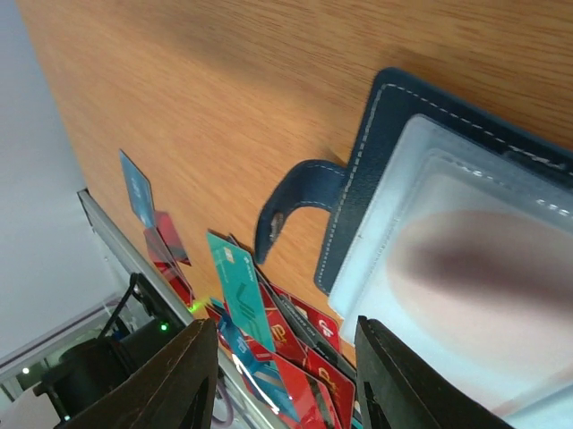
Taking 6 centimetres as the threshold, is the spot at pixel (x=209, y=324) beyond it from the camera? Write 1 for yes and 0 for no.
1

Identify whichever of the spot at pixel (x=144, y=239) and the spot at pixel (x=255, y=96) lies farther from the camera.
the spot at pixel (x=144, y=239)

The spot at pixel (x=155, y=246): how much farther than the spot at pixel (x=198, y=347)? Roughly is fine. Don't use digits.
thirty centimetres

Could you work out the distance between the spot at pixel (x=155, y=246) and the spot at pixel (x=315, y=273)? Roughly is fine. Don't use digits.
twenty-six centimetres

